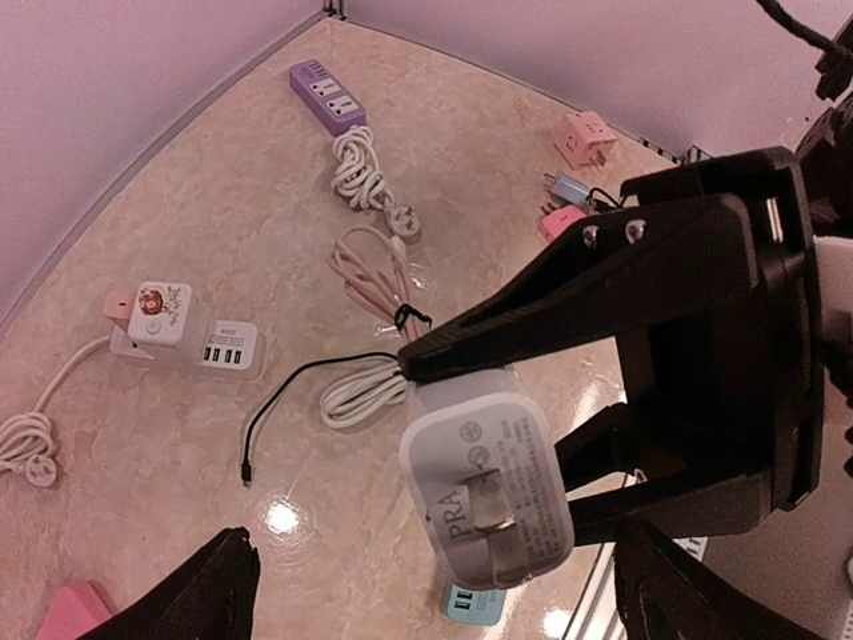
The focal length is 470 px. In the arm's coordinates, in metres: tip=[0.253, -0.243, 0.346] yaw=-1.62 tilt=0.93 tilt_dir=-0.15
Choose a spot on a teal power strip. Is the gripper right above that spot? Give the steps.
Teal power strip: pixel (469, 607)
Where the gripper would land: (433, 553)
Error right in the picture ≈ 0.072 m
Error up in the picture ≈ -0.057 m
Picture right, in the arm's axes = (cos(yaw), sin(yaw)) = (cos(-1.62), sin(-1.62)) = (-0.049, -0.999)
Picture up, in the arm's axes = (-sin(yaw), cos(yaw)) = (0.999, -0.049)
Move = error right × picture right + error up × picture up = 0.072 × (-0.049, -0.999) + (-0.057) × (0.999, -0.049) = (-0.060, -0.069) m
Target = tip + move = (0.253, -0.243) + (-0.060, -0.069) = (0.193, -0.312) m
Distance to move = √((-0.060)² + (-0.069)²) = 0.091 m
Lined up (within 0.02 m)? 0.091 ≥ 0.02, so no
